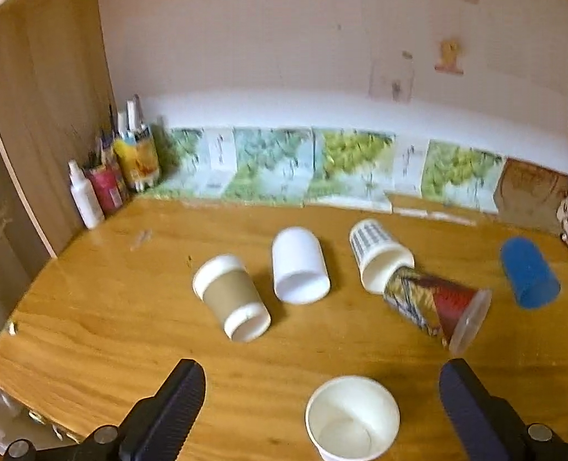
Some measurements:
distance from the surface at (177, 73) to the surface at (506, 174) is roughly 655 mm
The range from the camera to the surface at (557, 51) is 378 mm.
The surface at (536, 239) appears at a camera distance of 499 mm.
